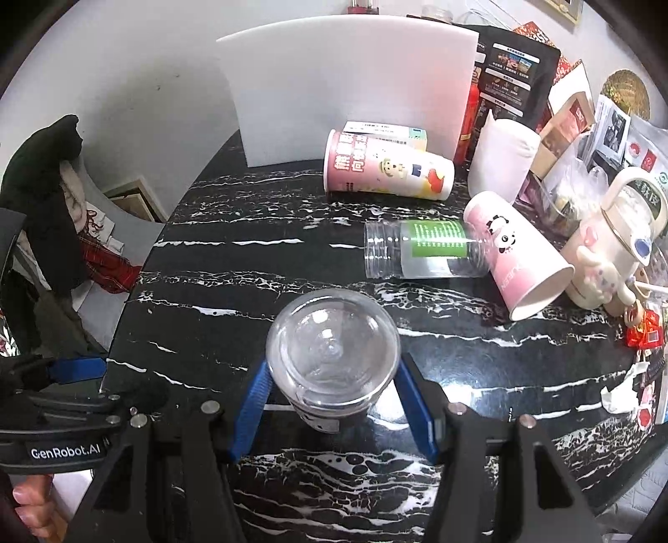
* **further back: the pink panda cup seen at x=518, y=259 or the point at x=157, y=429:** pink panda cup seen at x=518, y=259
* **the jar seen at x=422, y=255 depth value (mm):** 221
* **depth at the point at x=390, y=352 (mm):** 104
